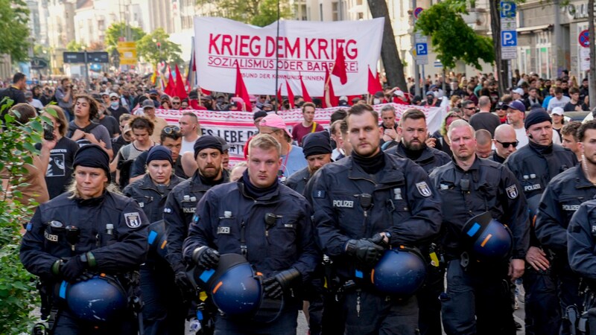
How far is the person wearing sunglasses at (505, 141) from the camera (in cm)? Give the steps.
Edges: (509, 124), (500, 163)
Actual size ≈ 37.1 cm
Size in the image = √((509 - 500)² + (163 - 124)²) = 40 px
Focal length ≈ 1080 px
Distance = focal length × actual size / size in the image = 1080 × 37.1 / 40 = 1001.7 cm
